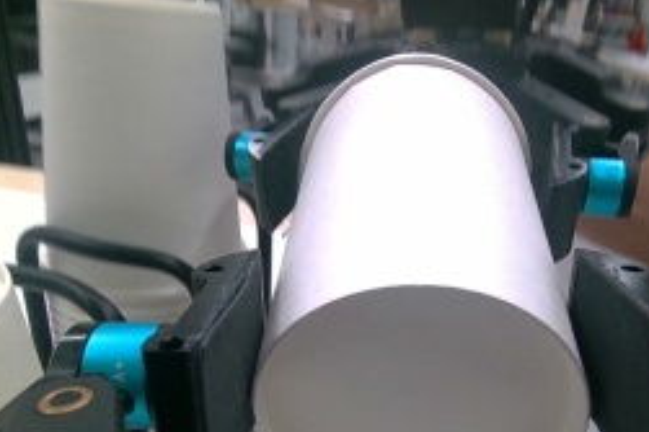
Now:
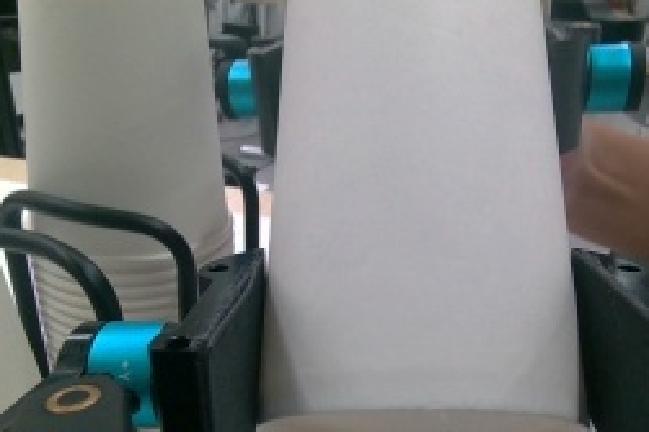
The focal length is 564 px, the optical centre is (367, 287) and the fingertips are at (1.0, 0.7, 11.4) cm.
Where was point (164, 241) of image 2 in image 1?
[178, 276]
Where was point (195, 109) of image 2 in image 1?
[211, 148]
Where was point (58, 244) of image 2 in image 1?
[75, 284]
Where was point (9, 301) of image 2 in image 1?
[29, 345]
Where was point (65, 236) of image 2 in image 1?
[82, 273]
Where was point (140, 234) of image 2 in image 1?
[155, 270]
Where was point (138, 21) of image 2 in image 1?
[159, 61]
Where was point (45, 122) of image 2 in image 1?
[64, 159]
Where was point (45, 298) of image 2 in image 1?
[60, 331]
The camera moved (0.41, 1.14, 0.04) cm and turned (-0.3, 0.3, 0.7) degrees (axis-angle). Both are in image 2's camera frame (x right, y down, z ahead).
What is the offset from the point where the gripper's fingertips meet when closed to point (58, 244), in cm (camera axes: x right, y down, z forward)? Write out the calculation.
Match in image 1: (75, 284)
Lens distortion: small
With the camera's turn undone = (75, 284) rotated by (0.3, -0.3, -0.7) degrees = (71, 285)
Disparity in y = 285 - 244 = 41 px
Pixels from centre = 285 - 287 = -2 px
Depth = (focal length * move down - pixels from centre * move ahead) / disparity = (564 * 1.14 - (-2) * 0.04) / 41 = (642.96 - (-0.08)) / 41 = 643.04 / 41 = 15.7 cm
Right of the camera = (x - centre x) * depth / focal length = (58 - 367) * 15.7 / 564 = -8.6 cm
Down from the camera = (y - centre y) * depth / focal length = (244 - 287) * 15.7 / 564 = -1.2 cm
Offset = (right, down, depth) - fingertips = (-8.6, -1.2, 15.7) - (1.0, 0.7, 11.4) = (-9.6, -1.9, 4.3) cm
Is that point where the fingertips would close? no
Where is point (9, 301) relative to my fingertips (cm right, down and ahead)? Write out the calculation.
Match in image 1: (29, 345)
Lens distortion: small
With the camera's turn undone = (29, 345) rotated by (0.3, -0.3, -0.7) degrees = (26, 346)
Disparity in y = 346 - 301 = 45 px
Pixels from centre = 346 - 287 = 59 px
Depth = (focal length * move down - pixels from centre * move ahead) / disparity = (564 * 1.14 - 59 * 0.04) / 45 = (642.96 - 2.36) / 45 = 640.6 / 45 = 14.2 cm
Right of the camera = (x - centre x) * depth / focal length = (9 - 367) * 14.2 / 564 = -9.0 cm
Down from the camera = (y - centre y) * depth / focal length = (301 - 287) * 14.2 / 564 = 0.4 cm
Offset = (right, down, depth) - fingertips = (-9.0, 0.4, 14.2) - (1.0, 0.7, 11.4) = (-10.0, -0.3, 2.8) cm
Is that point where the fingertips would close? no
